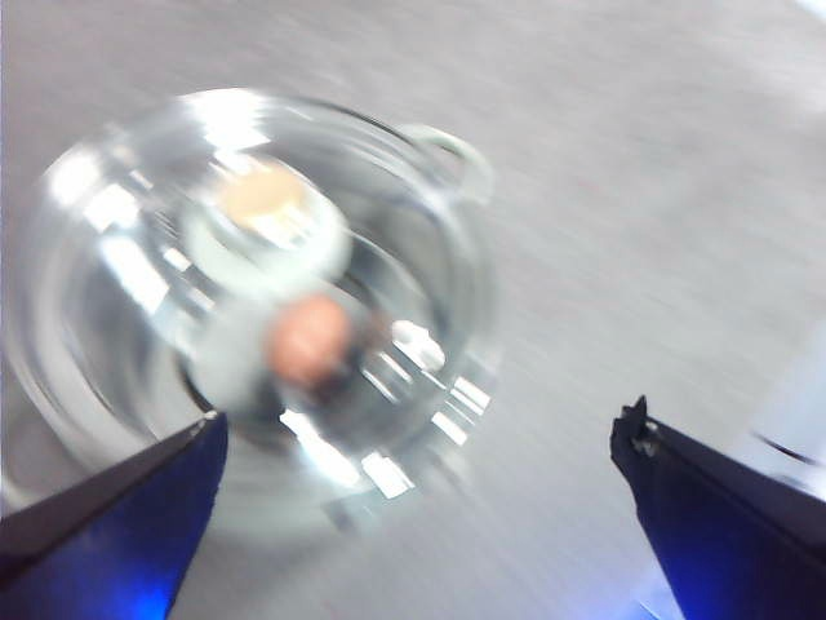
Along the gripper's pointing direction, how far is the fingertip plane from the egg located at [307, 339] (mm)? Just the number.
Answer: 167
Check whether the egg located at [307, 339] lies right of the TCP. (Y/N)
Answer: N.
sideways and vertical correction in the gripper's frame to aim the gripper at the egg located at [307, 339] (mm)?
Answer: 60 to the left / 49 down
